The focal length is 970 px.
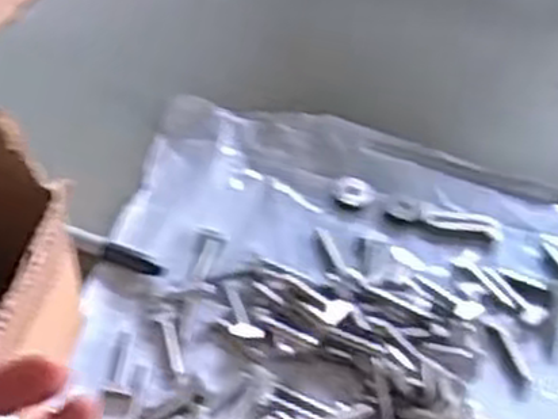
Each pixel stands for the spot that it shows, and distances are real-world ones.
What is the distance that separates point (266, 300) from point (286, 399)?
85 millimetres

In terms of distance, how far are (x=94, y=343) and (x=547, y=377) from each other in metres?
0.34

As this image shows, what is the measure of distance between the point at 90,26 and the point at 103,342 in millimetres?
389

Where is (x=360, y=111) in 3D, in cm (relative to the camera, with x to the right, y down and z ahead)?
(7.8, -9.8, 99.6)

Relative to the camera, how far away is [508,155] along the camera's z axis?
0.95m

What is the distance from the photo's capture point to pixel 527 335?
0.83 m

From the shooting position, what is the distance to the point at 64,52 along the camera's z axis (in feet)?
3.26

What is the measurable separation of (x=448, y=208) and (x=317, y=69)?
0.21 metres

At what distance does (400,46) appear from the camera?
3.388ft

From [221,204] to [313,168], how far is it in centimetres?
9.2

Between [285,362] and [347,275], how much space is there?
9.7 centimetres

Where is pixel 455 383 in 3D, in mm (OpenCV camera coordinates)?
(126, 126, 787)

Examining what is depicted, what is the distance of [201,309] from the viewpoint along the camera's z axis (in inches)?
31.94

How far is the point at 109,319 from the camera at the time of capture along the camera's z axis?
802mm

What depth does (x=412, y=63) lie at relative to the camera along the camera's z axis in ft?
3.35

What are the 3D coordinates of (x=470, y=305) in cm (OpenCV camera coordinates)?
(14.7, 7.3, 83.3)

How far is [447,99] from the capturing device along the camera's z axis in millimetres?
997

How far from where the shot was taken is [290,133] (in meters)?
0.93
